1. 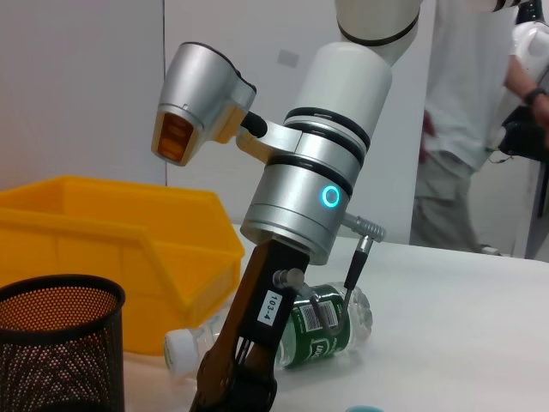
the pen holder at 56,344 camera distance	28.4 centimetres.
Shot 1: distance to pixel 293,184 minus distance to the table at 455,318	-23.7 centimetres.
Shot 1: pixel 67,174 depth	61.9 centimetres.
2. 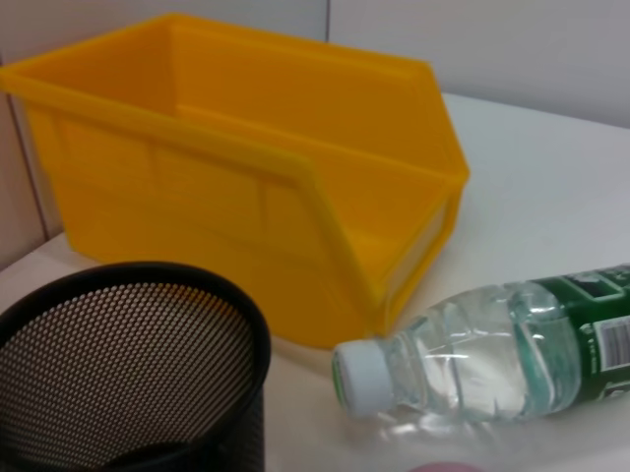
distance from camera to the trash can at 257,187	25.7 centimetres.
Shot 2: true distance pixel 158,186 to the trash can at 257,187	6.1 centimetres.
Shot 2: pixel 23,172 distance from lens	35.7 centimetres.
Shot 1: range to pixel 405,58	74.1 centimetres.
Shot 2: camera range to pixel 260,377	16.4 centimetres.
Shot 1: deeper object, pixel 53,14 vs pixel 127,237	Pixel 53,14.
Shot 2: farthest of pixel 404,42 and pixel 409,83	Pixel 404,42.
